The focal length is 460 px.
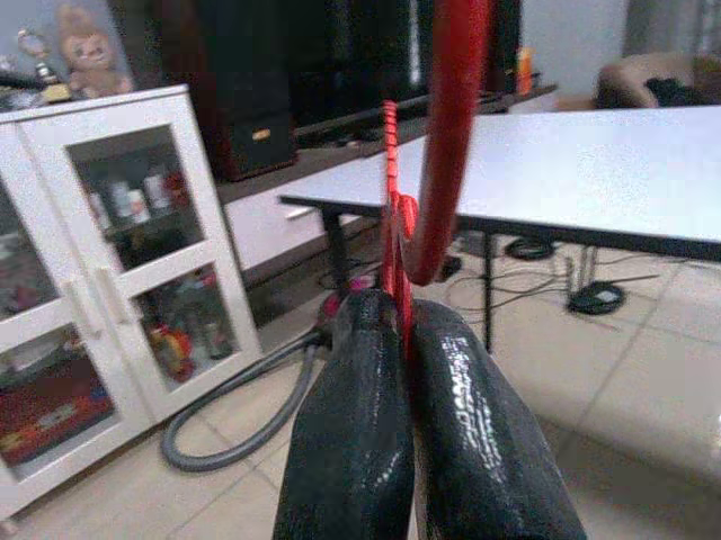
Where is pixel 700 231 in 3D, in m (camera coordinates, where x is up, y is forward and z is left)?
(0.035, 0.397, -0.294)

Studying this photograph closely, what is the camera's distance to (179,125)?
1.09 meters

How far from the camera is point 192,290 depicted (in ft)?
3.98

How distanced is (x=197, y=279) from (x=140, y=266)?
0.15 m

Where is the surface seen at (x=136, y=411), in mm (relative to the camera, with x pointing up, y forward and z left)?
(-350, 1142, 566)

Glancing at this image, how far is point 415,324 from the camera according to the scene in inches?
3.24

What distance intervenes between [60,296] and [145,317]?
0.20 meters

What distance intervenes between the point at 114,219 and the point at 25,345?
32.4 cm

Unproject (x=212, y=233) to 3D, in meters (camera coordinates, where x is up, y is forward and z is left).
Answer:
(0.100, 1.199, 0.395)

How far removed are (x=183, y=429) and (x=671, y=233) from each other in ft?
3.93

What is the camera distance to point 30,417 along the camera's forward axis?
39.93 inches

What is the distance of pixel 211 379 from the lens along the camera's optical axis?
4.151 feet

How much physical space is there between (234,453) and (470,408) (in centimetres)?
114.1

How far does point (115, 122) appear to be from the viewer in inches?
39.49

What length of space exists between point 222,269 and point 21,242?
1.447 ft

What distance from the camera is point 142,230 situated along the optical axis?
3.589 ft

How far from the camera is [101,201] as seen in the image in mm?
1021

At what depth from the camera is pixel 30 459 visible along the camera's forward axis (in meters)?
1.04
